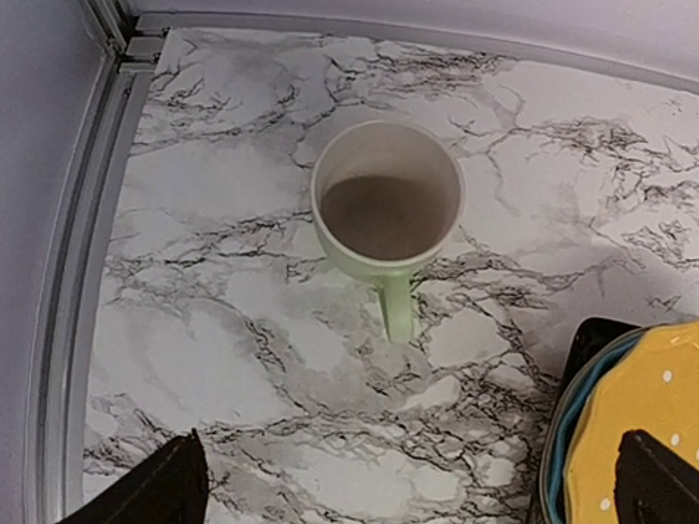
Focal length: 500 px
Sliding the orange dotted plate at (687, 384) straight sideways out of the frame, which way is the longer trip, right or left?
=> left
Which side edge of the frame is the orange dotted plate at (687, 384) farthest from: left or right?
=> left
